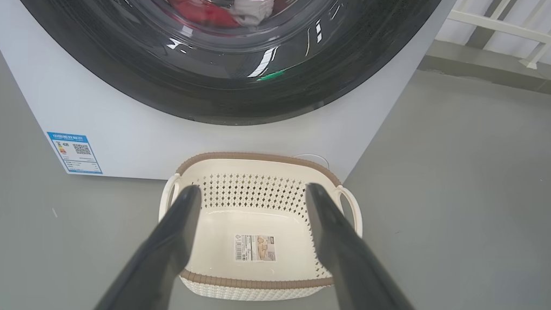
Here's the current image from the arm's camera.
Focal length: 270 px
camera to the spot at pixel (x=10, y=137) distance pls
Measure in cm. 55.9 cm
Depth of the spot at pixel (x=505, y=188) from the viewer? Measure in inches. 30.7 in
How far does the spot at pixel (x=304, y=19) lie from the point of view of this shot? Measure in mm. 346 mm
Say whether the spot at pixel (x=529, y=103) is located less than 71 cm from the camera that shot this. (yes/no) no
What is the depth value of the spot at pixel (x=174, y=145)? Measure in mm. 474 mm
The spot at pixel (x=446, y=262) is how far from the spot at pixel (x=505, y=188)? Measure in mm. 375 mm
